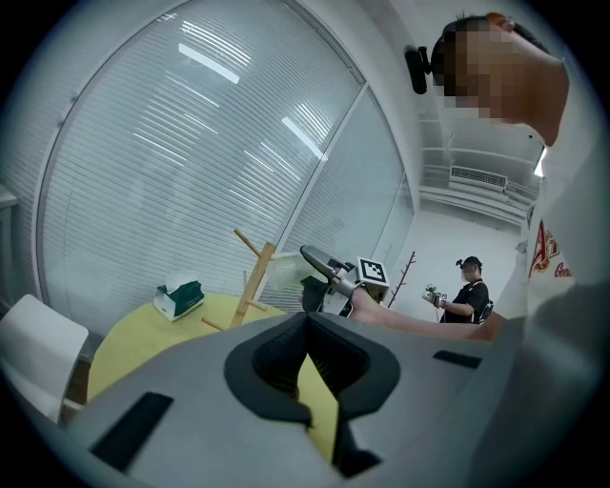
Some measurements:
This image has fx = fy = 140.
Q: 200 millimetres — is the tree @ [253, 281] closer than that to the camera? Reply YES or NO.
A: NO
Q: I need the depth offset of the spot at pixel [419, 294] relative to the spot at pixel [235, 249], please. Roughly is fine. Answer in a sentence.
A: The spot at pixel [419, 294] is farther from the camera than the spot at pixel [235, 249] by 1189 millimetres.
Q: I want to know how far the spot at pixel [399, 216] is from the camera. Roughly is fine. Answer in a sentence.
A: From where the picture was taken, the spot at pixel [399, 216] is about 1613 millimetres away.
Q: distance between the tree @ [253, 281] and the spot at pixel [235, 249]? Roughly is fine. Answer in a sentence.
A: The Euclidean distance from the tree @ [253, 281] to the spot at pixel [235, 249] measures 392 millimetres.
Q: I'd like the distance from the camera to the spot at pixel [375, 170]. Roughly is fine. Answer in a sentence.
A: In camera coordinates, the spot at pixel [375, 170] has a depth of 1023 millimetres.
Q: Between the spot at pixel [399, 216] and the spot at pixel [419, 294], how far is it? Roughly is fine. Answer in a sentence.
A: A string stretched from the spot at pixel [419, 294] to the spot at pixel [399, 216] would measure 1265 millimetres.
